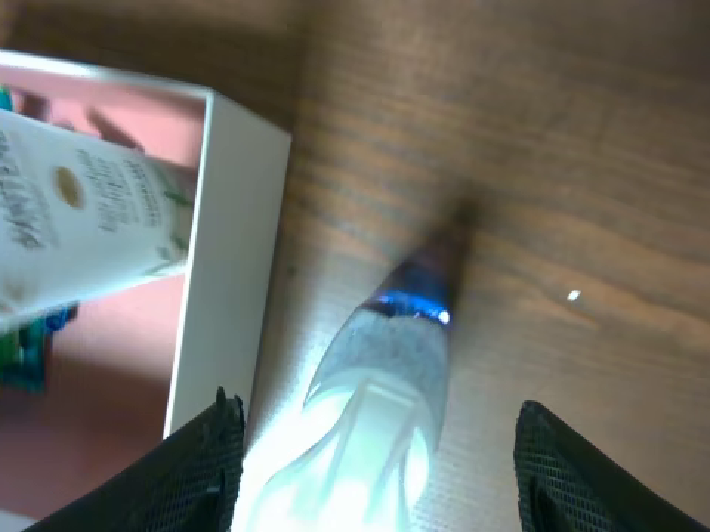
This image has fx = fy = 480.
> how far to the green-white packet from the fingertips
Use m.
Approximately 0.119 m
